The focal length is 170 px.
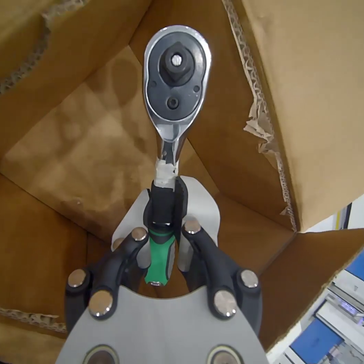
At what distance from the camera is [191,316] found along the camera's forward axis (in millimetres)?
55

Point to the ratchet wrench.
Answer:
[176, 69]

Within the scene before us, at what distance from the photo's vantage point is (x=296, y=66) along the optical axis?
0.393 ft

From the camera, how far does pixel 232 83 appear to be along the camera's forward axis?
14.4 centimetres

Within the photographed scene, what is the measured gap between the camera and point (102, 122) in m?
0.218

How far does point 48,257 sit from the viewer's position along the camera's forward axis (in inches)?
6.42

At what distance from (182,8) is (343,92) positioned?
0.484 feet

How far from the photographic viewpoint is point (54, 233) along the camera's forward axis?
19.6 cm

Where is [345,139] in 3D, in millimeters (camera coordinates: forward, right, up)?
(163, 161, 41)

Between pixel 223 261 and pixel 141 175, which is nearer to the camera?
pixel 223 261

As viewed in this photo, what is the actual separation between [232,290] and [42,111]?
0.743 feet

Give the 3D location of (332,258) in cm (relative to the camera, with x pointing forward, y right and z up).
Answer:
(16.9, 15.3, -7.8)

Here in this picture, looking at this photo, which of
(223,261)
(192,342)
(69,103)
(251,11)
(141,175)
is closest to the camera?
(192,342)

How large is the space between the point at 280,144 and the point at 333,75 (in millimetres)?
66

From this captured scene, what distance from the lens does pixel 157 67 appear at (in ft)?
0.276

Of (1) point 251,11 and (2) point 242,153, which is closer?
(1) point 251,11

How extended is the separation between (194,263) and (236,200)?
26.6 centimetres

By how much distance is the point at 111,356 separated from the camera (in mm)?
45
